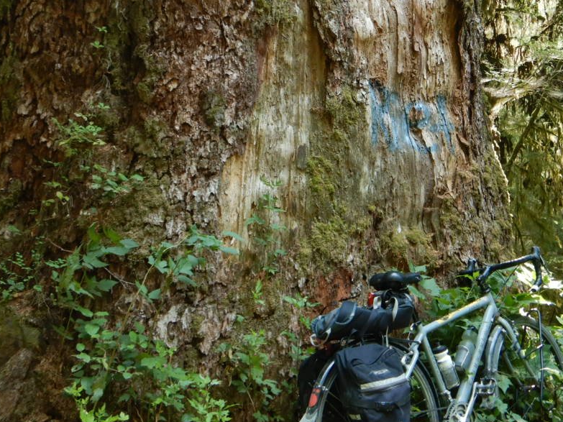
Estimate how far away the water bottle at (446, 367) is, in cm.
349.3
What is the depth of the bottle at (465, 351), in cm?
360.7
